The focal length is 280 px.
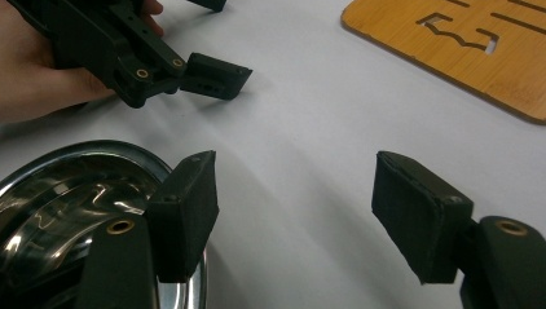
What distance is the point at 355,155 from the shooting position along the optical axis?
15.0 cm

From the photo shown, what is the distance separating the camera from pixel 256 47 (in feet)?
0.675

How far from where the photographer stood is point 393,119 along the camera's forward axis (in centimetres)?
15.4

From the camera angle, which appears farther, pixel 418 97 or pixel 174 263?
pixel 418 97

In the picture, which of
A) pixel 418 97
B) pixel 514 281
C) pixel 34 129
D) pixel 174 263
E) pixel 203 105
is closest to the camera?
pixel 514 281

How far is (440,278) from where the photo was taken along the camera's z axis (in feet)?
0.237

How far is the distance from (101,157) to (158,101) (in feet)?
0.266

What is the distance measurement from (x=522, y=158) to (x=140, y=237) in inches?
6.37

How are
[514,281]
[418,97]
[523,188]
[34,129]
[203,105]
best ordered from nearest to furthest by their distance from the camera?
[514,281] → [523,188] → [418,97] → [203,105] → [34,129]

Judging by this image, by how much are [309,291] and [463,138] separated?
0.107 meters

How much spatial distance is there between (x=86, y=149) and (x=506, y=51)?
226mm

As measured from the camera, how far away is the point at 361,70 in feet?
0.569

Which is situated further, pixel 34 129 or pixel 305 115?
pixel 34 129

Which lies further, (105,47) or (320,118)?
(320,118)

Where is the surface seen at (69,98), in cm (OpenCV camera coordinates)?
(-13.3, -3.6, 18.1)

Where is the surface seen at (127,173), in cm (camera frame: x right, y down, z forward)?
(-7.2, 1.0, 13.8)

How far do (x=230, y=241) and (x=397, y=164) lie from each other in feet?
0.310

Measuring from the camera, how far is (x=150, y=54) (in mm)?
147

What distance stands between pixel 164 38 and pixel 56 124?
4.39 inches

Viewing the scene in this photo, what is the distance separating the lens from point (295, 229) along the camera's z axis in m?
0.141

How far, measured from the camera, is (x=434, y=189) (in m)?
0.072

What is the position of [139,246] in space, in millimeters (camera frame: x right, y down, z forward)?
(-28, 19, 59)

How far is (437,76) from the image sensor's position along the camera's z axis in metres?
0.159
